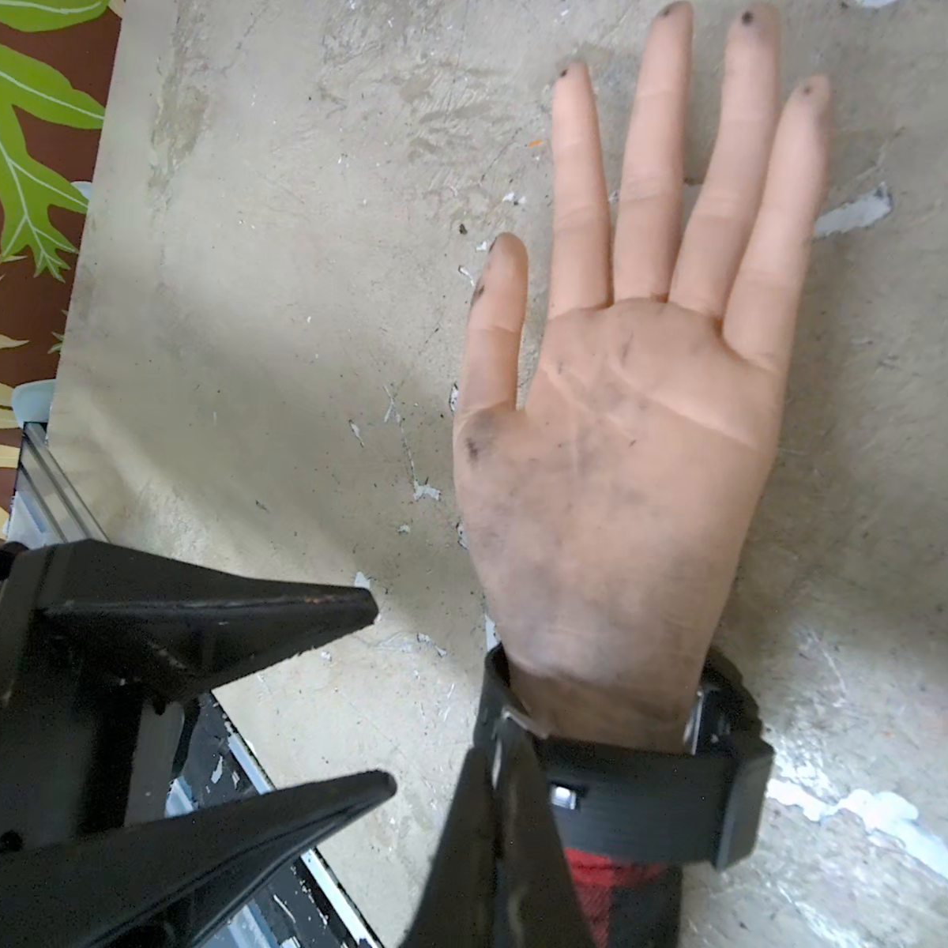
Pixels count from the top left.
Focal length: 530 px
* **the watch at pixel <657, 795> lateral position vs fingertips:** right by 3.6 cm
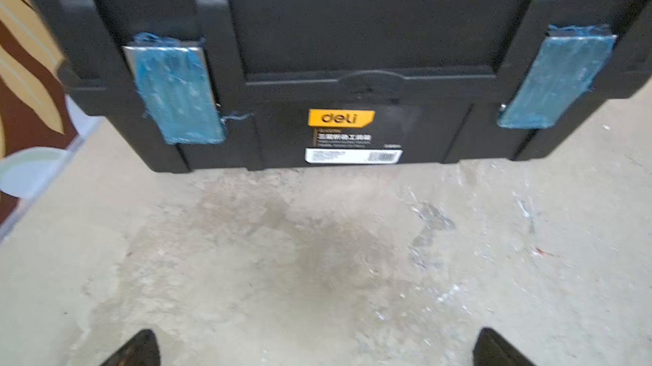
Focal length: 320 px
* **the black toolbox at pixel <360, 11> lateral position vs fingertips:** right by 2.3 cm
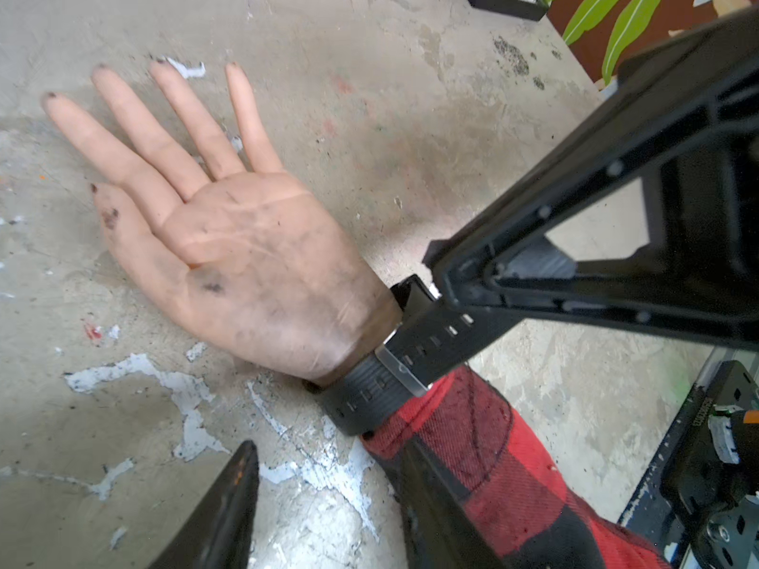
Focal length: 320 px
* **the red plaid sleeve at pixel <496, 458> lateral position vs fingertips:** right by 6.4 cm
